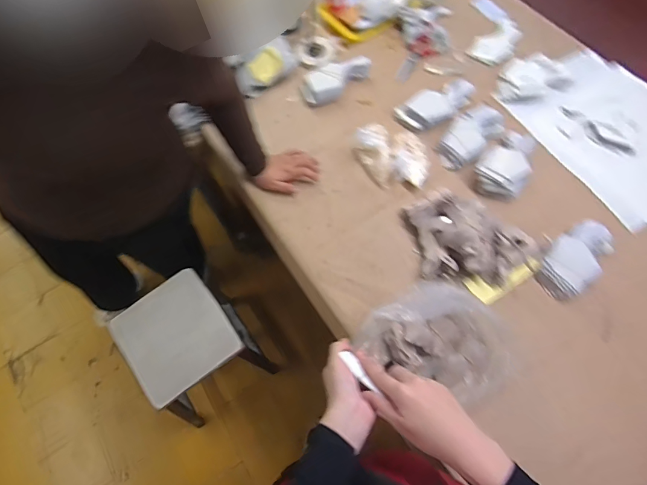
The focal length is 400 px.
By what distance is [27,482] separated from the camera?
1.219 metres

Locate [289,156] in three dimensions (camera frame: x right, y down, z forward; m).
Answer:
(-0.080, -0.196, 0.913)

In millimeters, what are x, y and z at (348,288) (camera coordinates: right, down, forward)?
(48, 93, 818)

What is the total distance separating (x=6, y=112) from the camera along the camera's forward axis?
577mm

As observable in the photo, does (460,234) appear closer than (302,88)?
Yes

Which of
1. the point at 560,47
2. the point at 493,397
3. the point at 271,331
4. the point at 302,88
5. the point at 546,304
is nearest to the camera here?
the point at 493,397

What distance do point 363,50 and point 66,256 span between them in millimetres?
1026

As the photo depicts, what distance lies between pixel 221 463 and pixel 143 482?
0.252m

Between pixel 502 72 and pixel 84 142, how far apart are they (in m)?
0.991

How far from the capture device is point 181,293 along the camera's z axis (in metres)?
1.024

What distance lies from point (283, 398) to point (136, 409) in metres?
0.513

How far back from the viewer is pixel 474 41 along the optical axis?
1135mm

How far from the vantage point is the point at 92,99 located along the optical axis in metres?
0.685

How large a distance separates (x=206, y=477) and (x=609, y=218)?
1.350 meters

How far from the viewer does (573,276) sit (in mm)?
809

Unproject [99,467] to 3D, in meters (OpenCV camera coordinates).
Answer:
(-0.740, 0.743, 1.266)

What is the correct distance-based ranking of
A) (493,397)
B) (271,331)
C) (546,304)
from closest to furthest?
1. (493,397)
2. (546,304)
3. (271,331)

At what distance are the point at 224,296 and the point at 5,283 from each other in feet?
3.053

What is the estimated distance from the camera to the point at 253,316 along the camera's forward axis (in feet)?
4.822

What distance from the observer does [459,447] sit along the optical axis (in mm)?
439

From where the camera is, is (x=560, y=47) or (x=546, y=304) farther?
(x=560, y=47)

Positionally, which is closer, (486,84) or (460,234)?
(460,234)

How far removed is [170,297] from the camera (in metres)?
1.014
